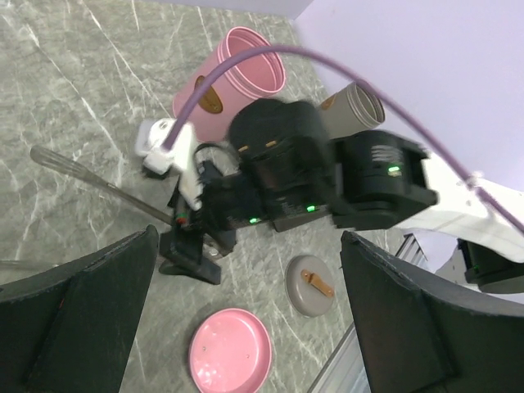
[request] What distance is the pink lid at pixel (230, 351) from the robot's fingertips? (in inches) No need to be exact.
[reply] 13
